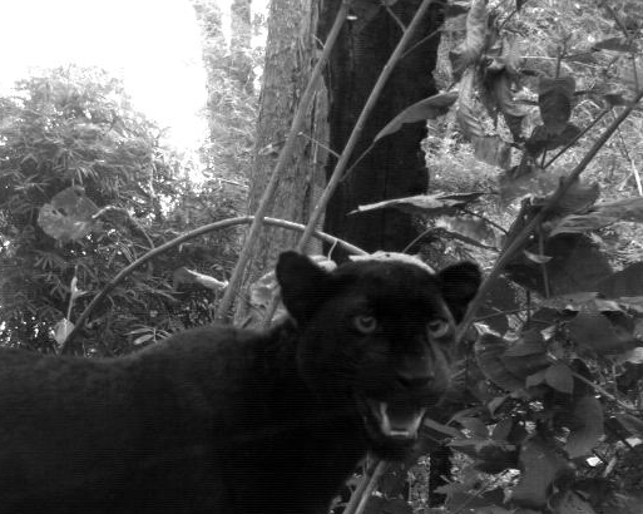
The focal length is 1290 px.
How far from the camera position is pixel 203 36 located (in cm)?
1792

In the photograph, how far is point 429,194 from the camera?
198 inches

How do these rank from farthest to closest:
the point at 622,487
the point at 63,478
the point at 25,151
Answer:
the point at 25,151 > the point at 622,487 > the point at 63,478

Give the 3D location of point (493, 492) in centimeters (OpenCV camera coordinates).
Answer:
(69, 95, 522)

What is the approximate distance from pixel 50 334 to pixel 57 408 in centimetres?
336

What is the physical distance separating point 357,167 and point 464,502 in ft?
5.54

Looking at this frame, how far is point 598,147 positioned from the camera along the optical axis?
15.0 feet

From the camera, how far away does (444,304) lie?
3960mm

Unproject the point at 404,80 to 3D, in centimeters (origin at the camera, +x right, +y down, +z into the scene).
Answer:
(36, -78, 604)

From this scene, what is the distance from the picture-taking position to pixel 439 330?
3860 mm

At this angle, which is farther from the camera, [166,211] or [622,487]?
[166,211]

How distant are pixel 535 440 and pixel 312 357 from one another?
136cm

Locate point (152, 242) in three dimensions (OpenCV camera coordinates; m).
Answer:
(-1.01, -0.09, 7.73)

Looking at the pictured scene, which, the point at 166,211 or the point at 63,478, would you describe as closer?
the point at 63,478

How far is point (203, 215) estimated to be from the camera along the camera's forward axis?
28.0 feet

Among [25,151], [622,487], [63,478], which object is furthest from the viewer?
[25,151]

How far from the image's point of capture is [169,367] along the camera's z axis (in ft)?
12.4

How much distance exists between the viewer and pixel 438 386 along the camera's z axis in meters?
3.70

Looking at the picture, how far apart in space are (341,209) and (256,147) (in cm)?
108

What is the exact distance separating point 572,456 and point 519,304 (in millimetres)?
693

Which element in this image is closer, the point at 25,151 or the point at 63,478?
the point at 63,478

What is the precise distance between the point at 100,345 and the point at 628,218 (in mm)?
3449

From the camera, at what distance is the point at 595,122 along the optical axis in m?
5.02
